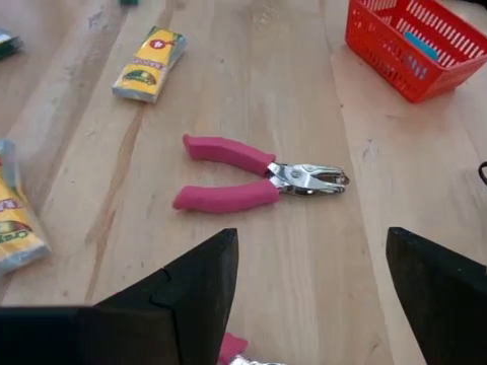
### In a straight line, how far is the pliers from the fingertips?
150 mm

### With respect to the TCP, which is closer, the yellow crayon packet at pixel 7,234 or the red basket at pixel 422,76?
The yellow crayon packet

